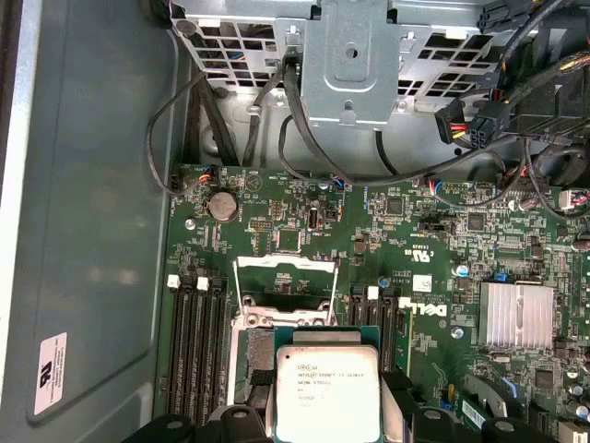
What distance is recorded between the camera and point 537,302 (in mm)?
244

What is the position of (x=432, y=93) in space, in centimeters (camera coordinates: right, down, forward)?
(10.0, -9.7, 26.4)

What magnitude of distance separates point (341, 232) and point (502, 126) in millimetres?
120

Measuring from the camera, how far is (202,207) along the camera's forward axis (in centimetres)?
26.5

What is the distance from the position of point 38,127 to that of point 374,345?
6.10 inches

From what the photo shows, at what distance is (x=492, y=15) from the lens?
0.567 ft

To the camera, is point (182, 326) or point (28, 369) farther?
point (182, 326)

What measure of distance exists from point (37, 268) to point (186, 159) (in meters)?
0.157

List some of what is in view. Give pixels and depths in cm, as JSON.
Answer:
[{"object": "finned aluminium heat sink", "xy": [514, 315], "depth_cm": 24.3}, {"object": "cpu cover", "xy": [286, 262], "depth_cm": 25.9}]

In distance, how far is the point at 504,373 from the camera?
0.251m

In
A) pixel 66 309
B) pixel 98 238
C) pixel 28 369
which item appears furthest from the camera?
pixel 98 238

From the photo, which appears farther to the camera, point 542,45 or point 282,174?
point 282,174

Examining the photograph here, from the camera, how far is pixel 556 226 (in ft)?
0.838

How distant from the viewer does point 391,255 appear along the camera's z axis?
0.259 meters

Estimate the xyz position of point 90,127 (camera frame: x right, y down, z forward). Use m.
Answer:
(-0.096, -0.046, 0.170)

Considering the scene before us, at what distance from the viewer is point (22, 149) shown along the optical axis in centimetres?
11.9

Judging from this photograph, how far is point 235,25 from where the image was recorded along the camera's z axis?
19.7 cm

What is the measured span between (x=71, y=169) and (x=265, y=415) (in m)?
0.130
